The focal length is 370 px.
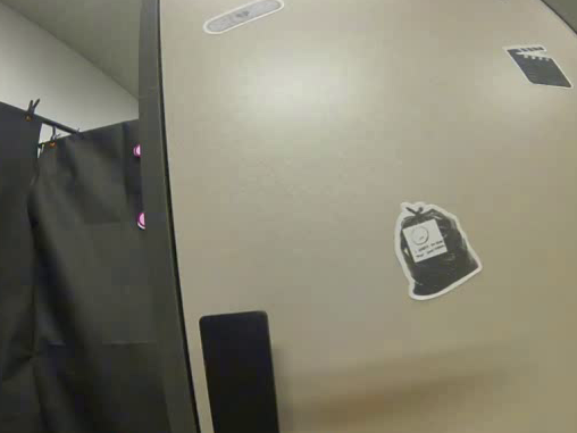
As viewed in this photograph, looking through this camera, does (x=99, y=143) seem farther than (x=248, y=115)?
Yes

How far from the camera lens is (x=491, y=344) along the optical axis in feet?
0.52

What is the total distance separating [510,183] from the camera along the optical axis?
180mm

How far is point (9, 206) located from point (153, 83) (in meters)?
1.05

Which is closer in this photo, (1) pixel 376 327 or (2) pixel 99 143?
(1) pixel 376 327

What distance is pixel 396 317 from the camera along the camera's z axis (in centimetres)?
16.7

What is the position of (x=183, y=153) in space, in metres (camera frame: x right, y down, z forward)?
(-0.057, -0.042, 0.202)

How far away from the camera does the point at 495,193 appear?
17.9 centimetres

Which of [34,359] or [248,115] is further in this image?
[34,359]

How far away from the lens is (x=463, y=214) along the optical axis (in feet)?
0.58

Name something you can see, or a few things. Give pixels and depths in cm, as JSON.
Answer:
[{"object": "shut cabinet door", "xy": [425, 299], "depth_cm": 16.8}]

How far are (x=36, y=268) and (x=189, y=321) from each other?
1.04 metres

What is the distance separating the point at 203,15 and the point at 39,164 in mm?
1105

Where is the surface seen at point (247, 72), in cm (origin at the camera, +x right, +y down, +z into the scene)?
(-2.1, -10.4, 21.6)

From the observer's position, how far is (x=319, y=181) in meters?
0.19

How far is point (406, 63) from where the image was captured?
0.21 metres

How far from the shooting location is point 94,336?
84.7 centimetres

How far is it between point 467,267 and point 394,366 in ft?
0.22
